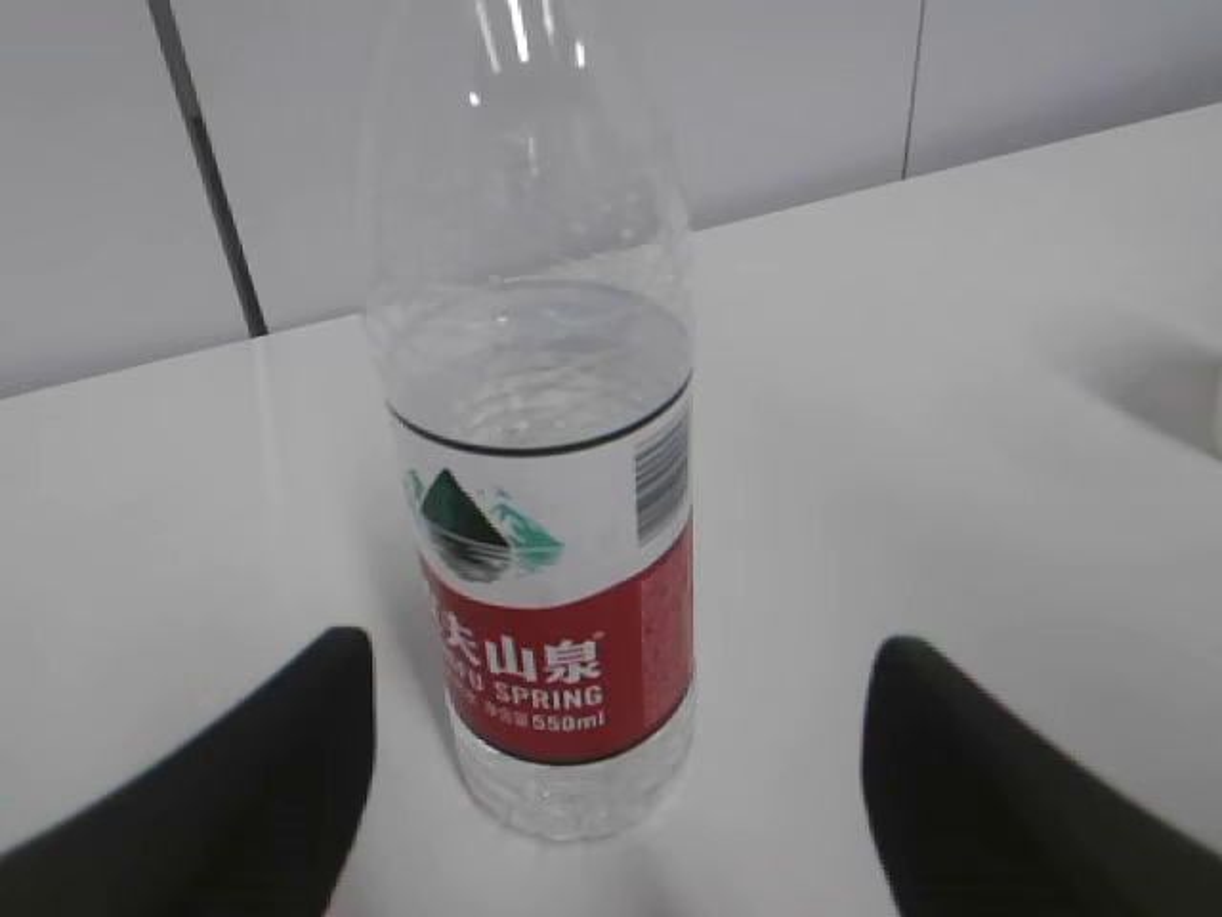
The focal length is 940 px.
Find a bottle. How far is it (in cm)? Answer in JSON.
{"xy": [527, 316], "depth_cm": 15.5}
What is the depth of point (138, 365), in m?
0.438
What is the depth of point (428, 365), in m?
0.159
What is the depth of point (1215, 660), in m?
0.258
